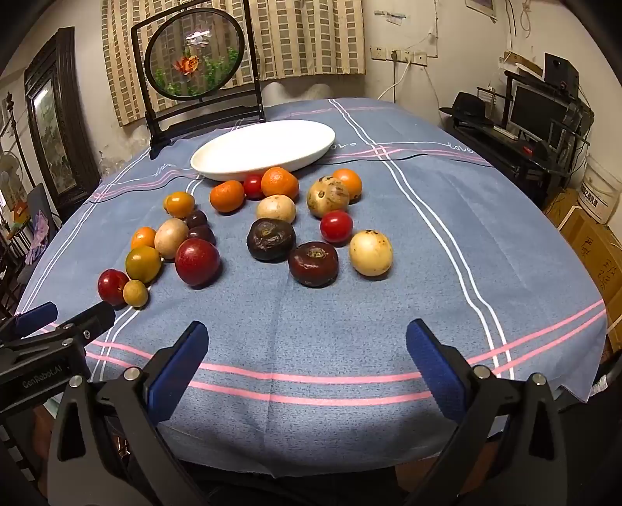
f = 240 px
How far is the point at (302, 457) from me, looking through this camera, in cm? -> Roughly 9.5 centimeters.
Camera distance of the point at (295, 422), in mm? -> Around 109 millimeters.
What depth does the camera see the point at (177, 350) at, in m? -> I'd say 0.078 meters.
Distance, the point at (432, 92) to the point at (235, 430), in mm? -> Roughly 1600 millimeters in a straight line.
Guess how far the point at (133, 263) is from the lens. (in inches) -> I'd estimate 7.6 inches.
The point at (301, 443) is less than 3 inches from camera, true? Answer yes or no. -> No
